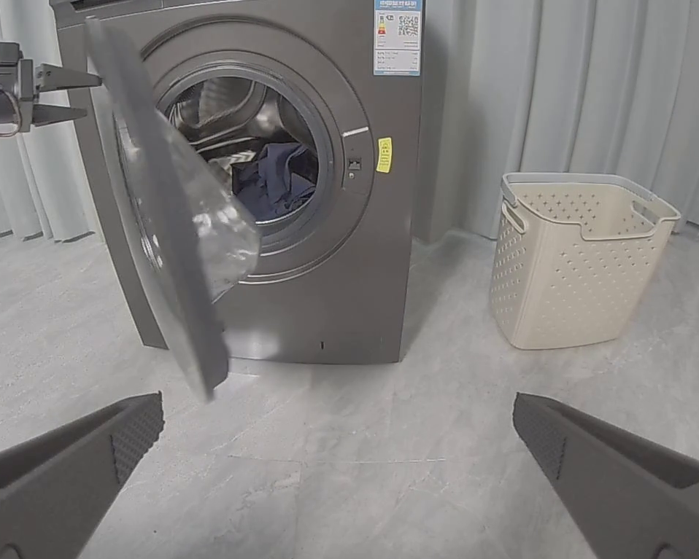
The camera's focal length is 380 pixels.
The point at (22, 396) sits 69.0 cm from the camera.
Between the cream laundry basket near (575, 252) and the point at (498, 145), the one closer to the camera is the cream laundry basket near (575, 252).
The point at (472, 79) is at a depth of 99.0 cm.
